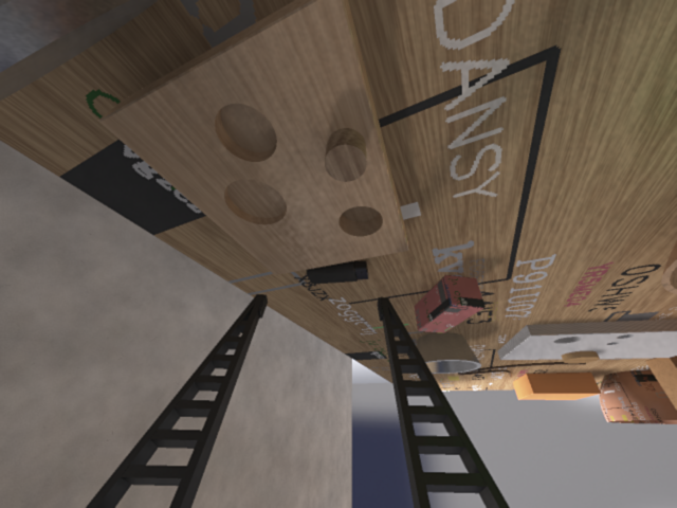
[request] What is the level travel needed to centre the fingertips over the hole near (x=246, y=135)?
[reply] 10.4 centimetres
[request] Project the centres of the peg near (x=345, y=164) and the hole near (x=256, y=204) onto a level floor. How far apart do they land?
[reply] 5.1 centimetres
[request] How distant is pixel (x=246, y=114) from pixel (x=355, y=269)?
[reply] 11.6 centimetres
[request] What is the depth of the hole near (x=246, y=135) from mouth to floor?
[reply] 0.7 centimetres
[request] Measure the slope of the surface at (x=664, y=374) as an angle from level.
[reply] 90°
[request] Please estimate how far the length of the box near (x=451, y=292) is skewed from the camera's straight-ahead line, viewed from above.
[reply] 7°
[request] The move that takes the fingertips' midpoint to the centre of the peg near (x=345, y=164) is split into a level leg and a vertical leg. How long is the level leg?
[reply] 9.8 centimetres
